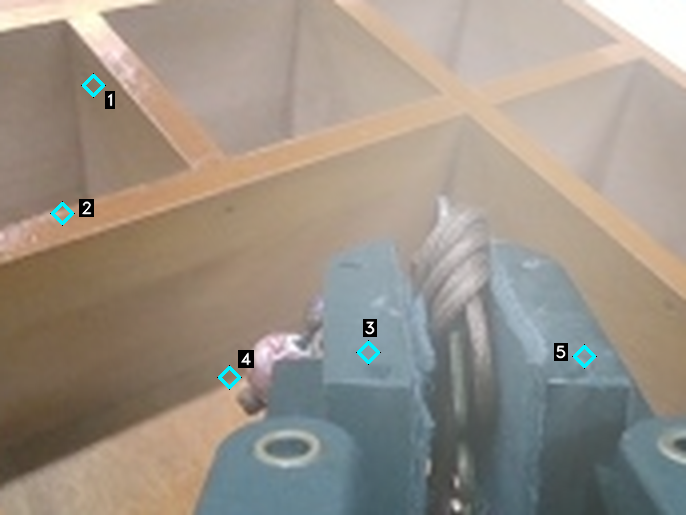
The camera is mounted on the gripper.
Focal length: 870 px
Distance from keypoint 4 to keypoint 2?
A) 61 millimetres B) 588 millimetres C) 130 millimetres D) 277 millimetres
A

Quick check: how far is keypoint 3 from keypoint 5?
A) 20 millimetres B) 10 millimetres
A

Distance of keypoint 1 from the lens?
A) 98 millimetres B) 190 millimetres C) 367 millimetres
B

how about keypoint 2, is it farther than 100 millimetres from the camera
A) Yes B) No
A

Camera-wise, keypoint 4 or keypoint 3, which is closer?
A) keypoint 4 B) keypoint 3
B

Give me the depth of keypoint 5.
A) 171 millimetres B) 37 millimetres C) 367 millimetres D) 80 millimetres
D

